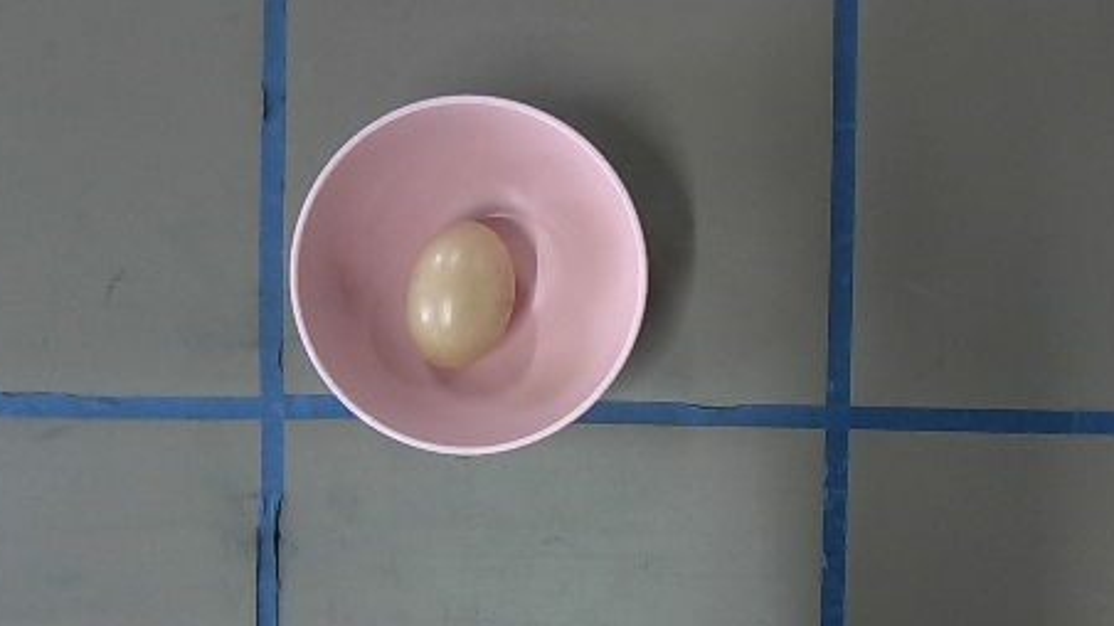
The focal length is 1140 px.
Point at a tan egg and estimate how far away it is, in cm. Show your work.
Position in the image: (462, 277)
Edge pixels: (459, 223), (459, 365)
Span in pixels = 365 − 223 = 142 px
Physical span ≈ 5.7 cm
Distance from the camera = focal length × physical span / span in pixels = 1140 × 5.7 / 142 = 45.8 cm
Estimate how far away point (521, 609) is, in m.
0.479
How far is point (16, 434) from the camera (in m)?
0.487
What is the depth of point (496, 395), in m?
0.462
